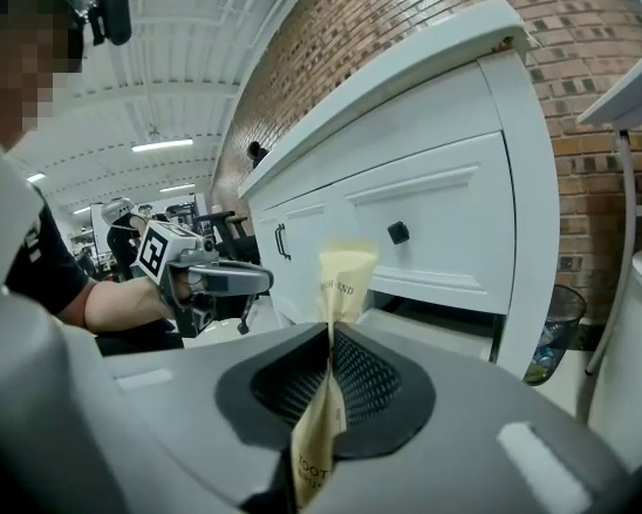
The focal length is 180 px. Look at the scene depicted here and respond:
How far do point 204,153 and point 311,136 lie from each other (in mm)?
4953

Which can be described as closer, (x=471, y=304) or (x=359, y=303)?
(x=359, y=303)

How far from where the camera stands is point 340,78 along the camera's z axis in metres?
0.653

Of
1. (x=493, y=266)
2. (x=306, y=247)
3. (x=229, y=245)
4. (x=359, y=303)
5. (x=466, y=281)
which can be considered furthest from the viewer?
(x=229, y=245)

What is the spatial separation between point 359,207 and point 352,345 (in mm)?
258

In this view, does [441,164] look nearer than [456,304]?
Yes

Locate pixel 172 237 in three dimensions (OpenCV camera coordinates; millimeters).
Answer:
(-196, -21, 195)

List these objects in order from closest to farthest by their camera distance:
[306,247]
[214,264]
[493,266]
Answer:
[493,266] < [214,264] < [306,247]

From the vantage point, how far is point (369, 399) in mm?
72

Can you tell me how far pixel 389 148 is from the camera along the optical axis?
217 millimetres

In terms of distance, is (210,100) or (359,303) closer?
(359,303)

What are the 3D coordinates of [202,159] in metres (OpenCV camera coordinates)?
(-3.130, -2.445, 3.689)

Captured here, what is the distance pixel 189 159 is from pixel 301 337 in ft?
17.640

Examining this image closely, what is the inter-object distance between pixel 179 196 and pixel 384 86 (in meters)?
5.497

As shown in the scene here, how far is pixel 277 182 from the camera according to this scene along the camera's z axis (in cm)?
53.2

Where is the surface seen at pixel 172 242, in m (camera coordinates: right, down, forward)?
(-0.195, -0.015, 0.195)

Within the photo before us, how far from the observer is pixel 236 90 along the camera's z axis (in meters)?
1.830

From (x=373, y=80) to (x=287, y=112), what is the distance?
1.309 metres

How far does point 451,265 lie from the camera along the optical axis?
0.668 feet

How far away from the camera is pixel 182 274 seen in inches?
7.77

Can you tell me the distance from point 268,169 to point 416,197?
0.417 meters

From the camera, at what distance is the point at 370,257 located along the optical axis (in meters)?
0.127

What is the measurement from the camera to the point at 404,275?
270mm
